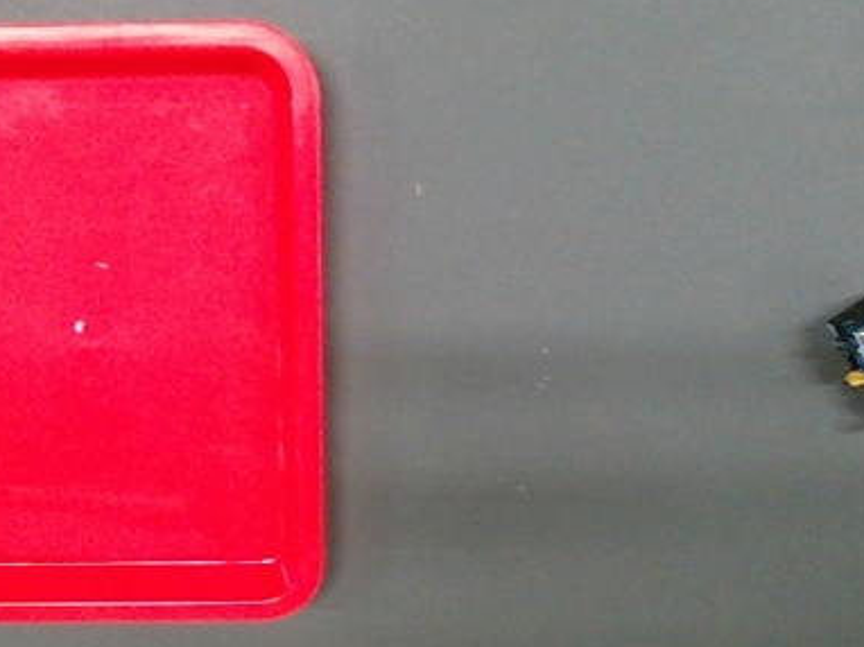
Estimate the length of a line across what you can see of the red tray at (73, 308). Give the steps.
Actual size ≈ 33.0 cm
Edges: (55, 28), (65, 621)
Size in the image = sqrt((65 - 55)^2 + (621 - 28)^2) = 593 px
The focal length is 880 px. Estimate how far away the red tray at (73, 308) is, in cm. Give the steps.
Distance from the camera = focal length * actual size / size in the image = 880 * 33.0 / 593 = 49.0 cm
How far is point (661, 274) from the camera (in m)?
0.488
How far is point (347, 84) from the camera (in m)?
0.456
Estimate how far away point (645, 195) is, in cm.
47.4
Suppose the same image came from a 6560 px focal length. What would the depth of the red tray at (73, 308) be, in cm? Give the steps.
Distance from the camera = focal length * actual size / size in the image = 6560 * 33.0 / 593 = 365.1 cm
